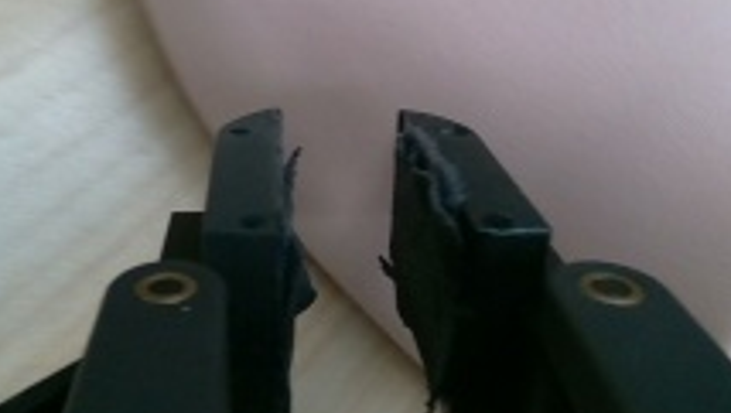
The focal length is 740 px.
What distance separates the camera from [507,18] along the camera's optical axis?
0.112 m

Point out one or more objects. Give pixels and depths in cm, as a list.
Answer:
- pink slipper [599, 11]: 11.1 cm

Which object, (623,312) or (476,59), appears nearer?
(623,312)

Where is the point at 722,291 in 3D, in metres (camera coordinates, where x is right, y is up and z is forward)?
(0.048, -0.011, 0.109)

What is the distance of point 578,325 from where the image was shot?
0.229 feet

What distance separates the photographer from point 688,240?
10.8 centimetres

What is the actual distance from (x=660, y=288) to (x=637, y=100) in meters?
0.042

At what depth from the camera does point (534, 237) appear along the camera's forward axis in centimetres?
7.7

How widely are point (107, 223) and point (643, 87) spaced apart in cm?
9.1

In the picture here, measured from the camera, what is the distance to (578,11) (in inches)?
4.39

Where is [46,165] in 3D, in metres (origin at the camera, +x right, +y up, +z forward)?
(-0.058, 0.007, 0.128)

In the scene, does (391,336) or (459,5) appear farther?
(391,336)

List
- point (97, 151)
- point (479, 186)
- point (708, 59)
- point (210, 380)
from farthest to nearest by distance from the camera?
point (97, 151)
point (708, 59)
point (479, 186)
point (210, 380)

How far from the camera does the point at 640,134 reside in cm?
10.9

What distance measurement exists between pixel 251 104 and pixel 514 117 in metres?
0.043

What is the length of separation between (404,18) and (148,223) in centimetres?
6.0

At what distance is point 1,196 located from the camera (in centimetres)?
12.3

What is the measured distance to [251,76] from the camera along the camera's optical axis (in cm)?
12.2
